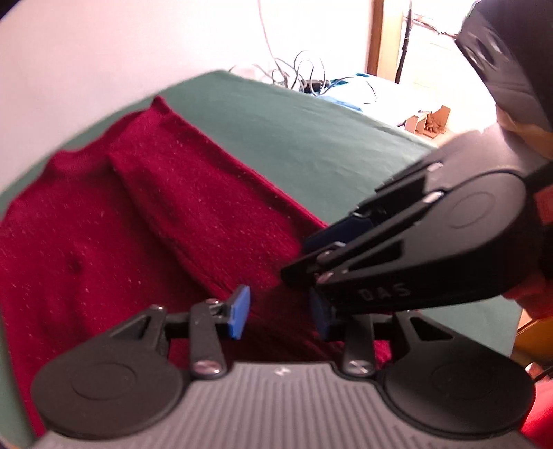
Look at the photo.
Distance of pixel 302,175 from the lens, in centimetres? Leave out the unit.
26.0
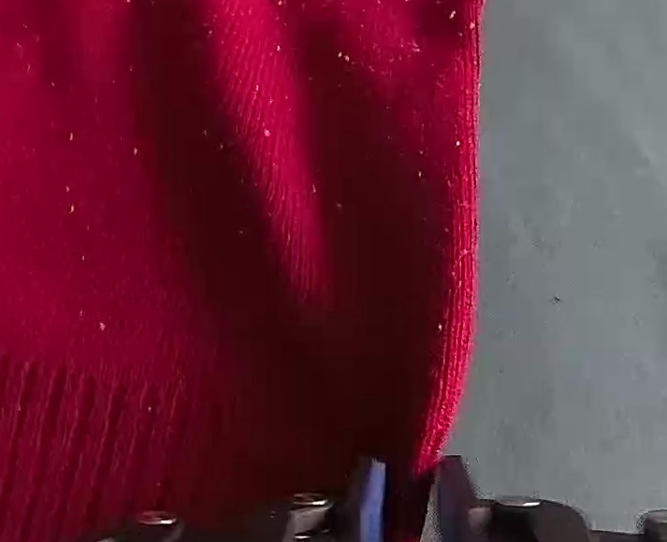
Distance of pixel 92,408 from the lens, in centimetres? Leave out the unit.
14.9
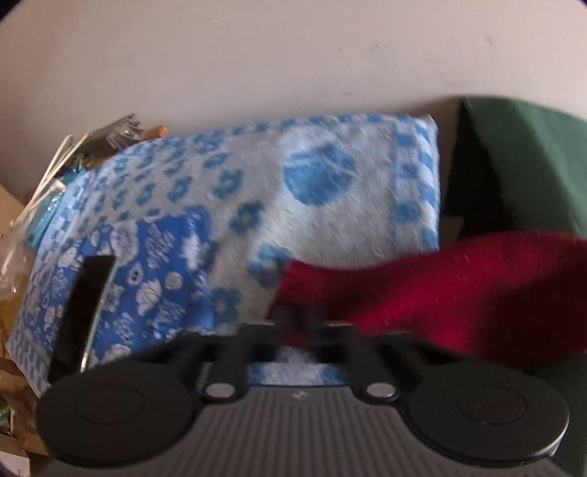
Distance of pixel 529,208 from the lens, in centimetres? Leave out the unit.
18.5
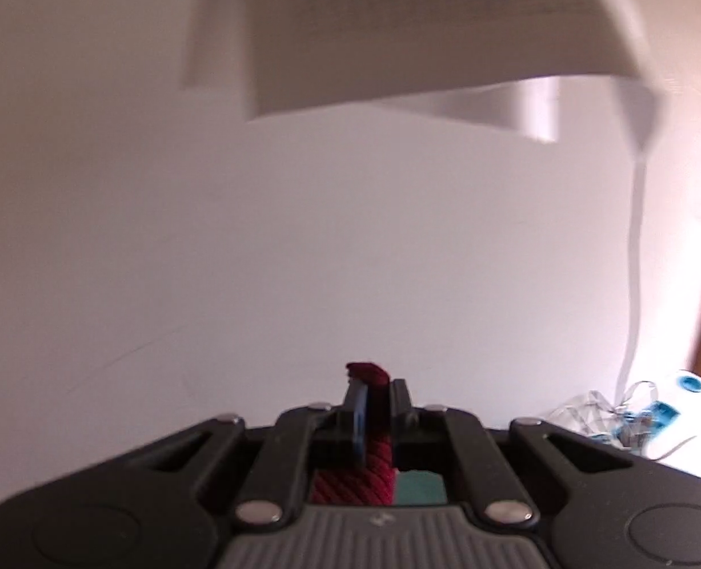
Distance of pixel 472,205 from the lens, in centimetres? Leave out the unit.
51.7
